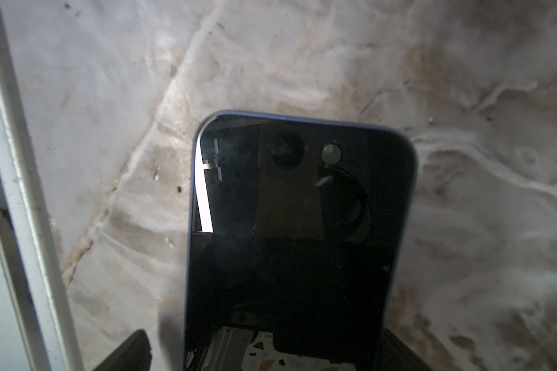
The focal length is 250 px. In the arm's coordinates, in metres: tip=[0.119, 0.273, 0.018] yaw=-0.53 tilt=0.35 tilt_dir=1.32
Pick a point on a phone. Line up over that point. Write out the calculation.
Phone: at (295, 231)
Where the gripper would land: (259, 342)
Gap right in the picture ≈ 0.012 m
Gap up in the picture ≈ 0.042 m
Picture right, in the arm's axes = (cos(yaw), sin(yaw)) = (cos(-0.53), sin(-0.53)) = (0.863, -0.506)
Picture up, in the arm's axes = (-sin(yaw), cos(yaw)) = (0.506, 0.863)
Move = gap right × picture right + gap up × picture up = 0.012 × (0.863, -0.506) + 0.042 × (0.506, 0.863) = (0.032, 0.030) m
Goal = tip + move = (0.119, 0.273) + (0.032, 0.030) = (0.151, 0.303) m
Length of the move = √(0.032² + 0.030²) = 0.044 m
Lined up to begin with (within 0.02 m)? 0.044 ≥ 0.02, so no
